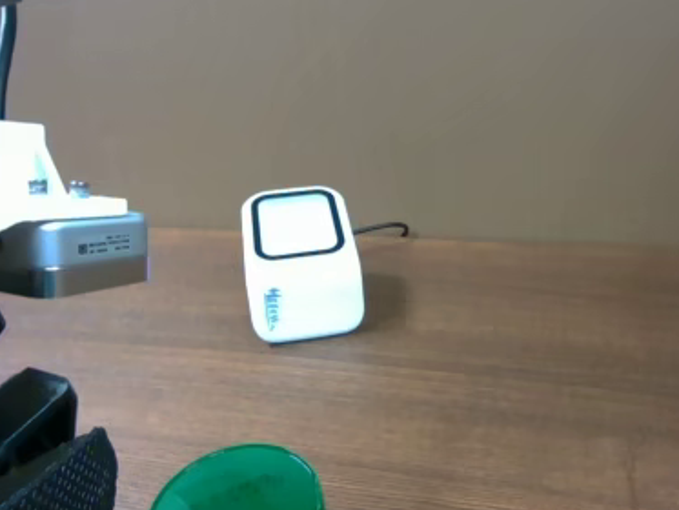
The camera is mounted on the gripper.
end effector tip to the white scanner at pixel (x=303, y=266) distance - 14.9 in
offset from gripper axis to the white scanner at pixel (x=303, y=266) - left by 3.1 in / down by 5.3 in
